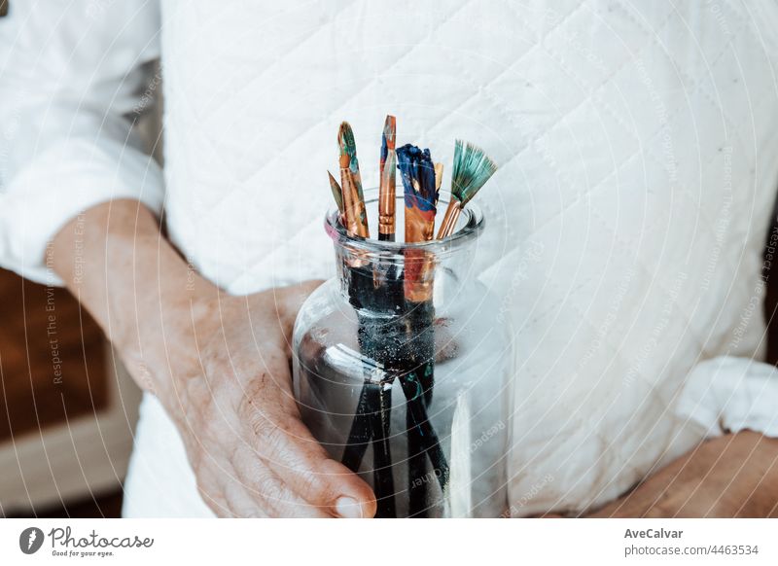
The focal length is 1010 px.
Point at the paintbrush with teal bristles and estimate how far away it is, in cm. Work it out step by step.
Location: (465, 182)
Edges: (442, 238), (477, 148)
Apparent size = √((477 - 442)² + (238 - 148)²) = 97 px
Real size ≈ 4.8 cm
Distance = focal length × real size / apparent size = 1010 × 4.8 / 97 = 50.0 cm
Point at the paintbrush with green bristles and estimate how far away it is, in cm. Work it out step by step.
Location: (351, 184)
Edges: (343, 123), (358, 235)
Apparent size = √((358 - 343)² + (235 - 123)²) = 113 px
Real size ≈ 5.4 cm
Distance = focal length × real size / apparent size = 1010 × 5.4 / 113 = 48.3 cm
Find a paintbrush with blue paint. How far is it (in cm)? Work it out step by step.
Location: (420, 325)
Edges: (414, 147), (420, 514)
Apparent size = √((420 - 414)² + (514 - 147)²) = 367 px
Real size ≈ 17.4 cm
Distance = focal length × real size / apparent size = 1010 × 17.4 / 367 = 47.9 cm
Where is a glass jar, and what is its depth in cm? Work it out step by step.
Location: (409, 371)
Edges: (369, 193), (442, 516)
Apparent size = √((442 - 369)² + (516 - 193)²) = 331 px
Real size ≈ 16.2 cm
Distance = focal length × real size / apparent size = 1010 × 16.2 / 331 = 49.4 cm
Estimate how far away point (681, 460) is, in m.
0.588
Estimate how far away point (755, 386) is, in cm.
57.3
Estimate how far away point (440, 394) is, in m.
0.488
